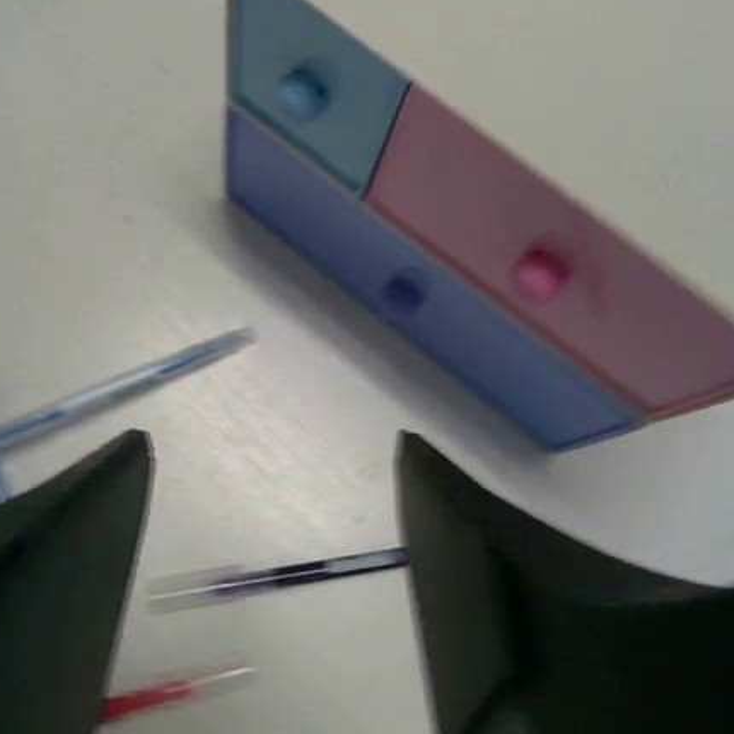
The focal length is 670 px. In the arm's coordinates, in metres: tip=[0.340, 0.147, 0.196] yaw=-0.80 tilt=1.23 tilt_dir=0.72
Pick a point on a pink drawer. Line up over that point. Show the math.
Pink drawer: pixel (449, 186)
Going straight down, the gripper lands at: (239, 534)
Gap right in the picture ≈ 0.066 m
Gap up in the picture ≈ 0.110 m
Picture right, in the arm's axes = (cos(yaw), sin(yaw)) = (cos(-0.80), sin(-0.80)) = (0.697, -0.717)
Picture up, in the arm's axes = (-sin(yaw), cos(yaw)) = (0.717, 0.697)
Move = gap right × picture right + gap up × picture up = 0.066 × (0.697, -0.717) + 0.110 × (0.717, 0.697) = (0.125, 0.029) m
New position = tip + move = (0.340, 0.147) + (0.125, 0.029) = (0.465, 0.176) m
Length of the move = √(0.125² + 0.029²) = 0.128 m
Lined up to begin with (within 0.02 m)? 0.128 ≥ 0.02, so no
